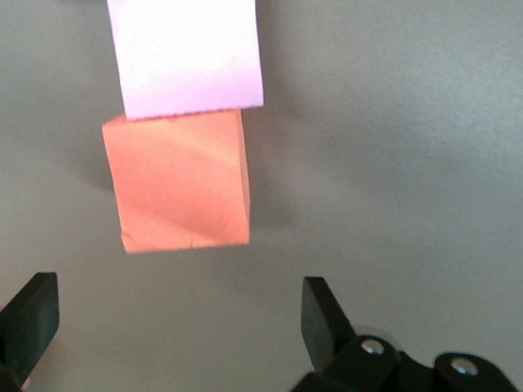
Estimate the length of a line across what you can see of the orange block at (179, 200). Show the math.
Real span ≈ 6.1 cm
Edges: (172, 117), (183, 247)
Apparent span = √((183 - 172)² + (247 - 117)²) = 130 px
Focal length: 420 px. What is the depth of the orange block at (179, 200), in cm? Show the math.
Distance from the camera = focal length · real span / apparent span = 420 · 6.1 / 130 = 19.7 cm
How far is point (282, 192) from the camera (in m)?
0.24
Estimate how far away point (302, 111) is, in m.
0.23
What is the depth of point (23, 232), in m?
0.27
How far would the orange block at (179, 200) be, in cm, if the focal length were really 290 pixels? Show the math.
Distance from the camera = focal length · real span / apparent span = 290 · 6.1 / 130 = 13.6 cm
